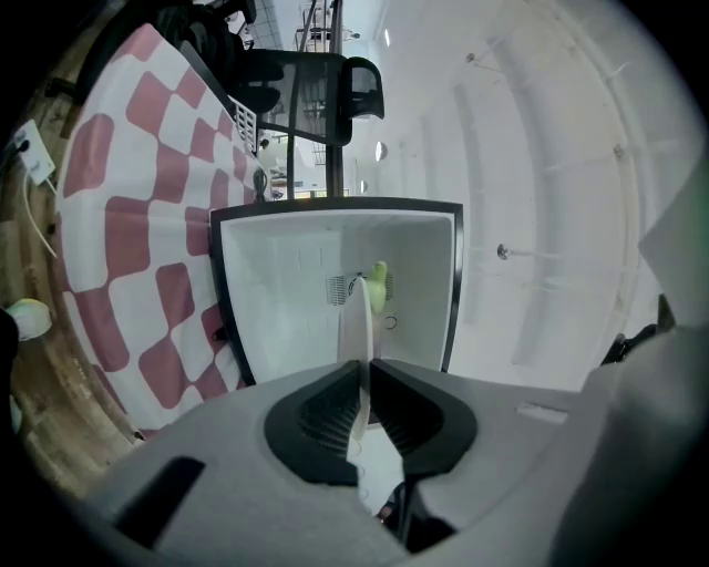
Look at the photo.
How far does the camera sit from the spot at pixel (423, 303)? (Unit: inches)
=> 16.1 in.
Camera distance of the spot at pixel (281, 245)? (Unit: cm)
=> 45.6 cm.
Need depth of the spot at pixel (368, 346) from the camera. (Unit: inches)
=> 4.2 in.
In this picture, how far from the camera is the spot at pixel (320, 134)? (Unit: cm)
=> 49.5 cm.
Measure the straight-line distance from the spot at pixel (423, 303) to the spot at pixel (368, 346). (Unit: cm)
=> 34.2 cm.
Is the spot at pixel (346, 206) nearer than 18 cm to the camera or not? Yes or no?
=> No.
